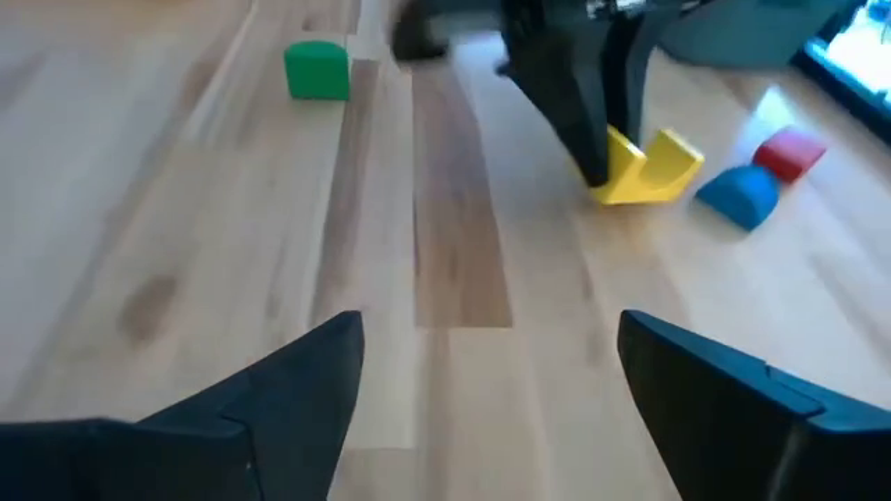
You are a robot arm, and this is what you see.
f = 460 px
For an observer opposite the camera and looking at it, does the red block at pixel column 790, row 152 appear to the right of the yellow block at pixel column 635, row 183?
no

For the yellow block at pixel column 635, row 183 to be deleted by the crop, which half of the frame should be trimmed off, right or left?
right

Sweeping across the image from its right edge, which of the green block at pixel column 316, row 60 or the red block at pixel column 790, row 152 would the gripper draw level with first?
the red block

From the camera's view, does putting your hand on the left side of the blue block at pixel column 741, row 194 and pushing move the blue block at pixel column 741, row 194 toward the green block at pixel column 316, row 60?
no

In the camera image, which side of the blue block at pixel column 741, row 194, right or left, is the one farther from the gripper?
right

